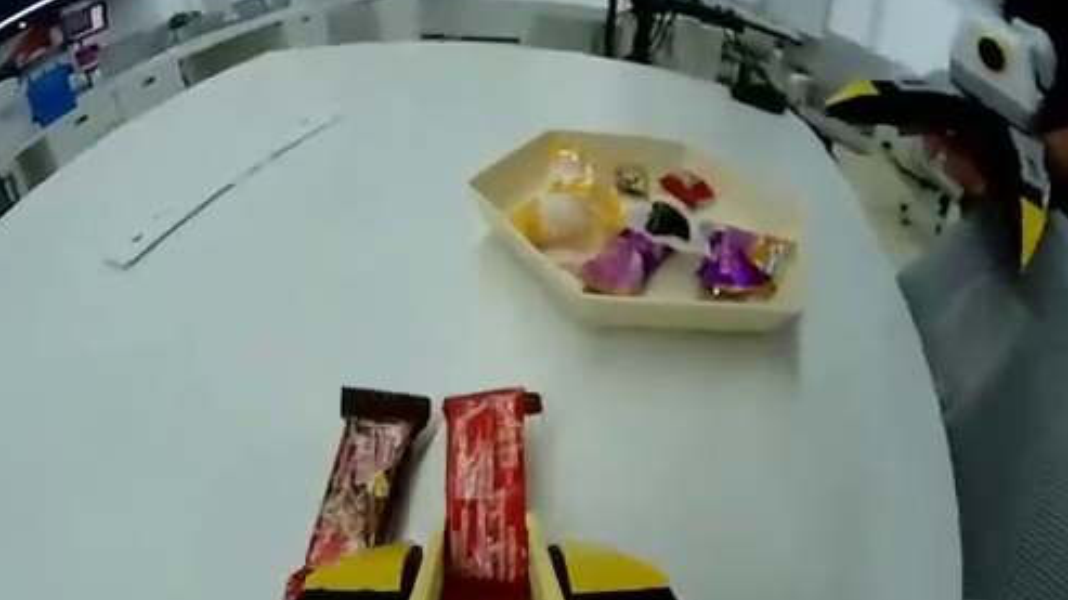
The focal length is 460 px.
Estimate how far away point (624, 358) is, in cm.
21.2
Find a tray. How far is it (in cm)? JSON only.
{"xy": [607, 304], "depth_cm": 19.5}
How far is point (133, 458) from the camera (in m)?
0.173
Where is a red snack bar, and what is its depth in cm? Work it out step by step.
Pixel: (486, 505)
Edge pixels: (446, 508), (524, 511)
Size in pixels = √((524 - 446)² + (511 - 508)²) = 78 px
Real size ≈ 2.5 cm
Distance = focal length · real size / size in pixels = 460 · 2.5 / 78 = 14.7 cm
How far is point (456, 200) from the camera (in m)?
0.310
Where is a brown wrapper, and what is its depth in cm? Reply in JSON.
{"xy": [358, 484], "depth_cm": 15.4}
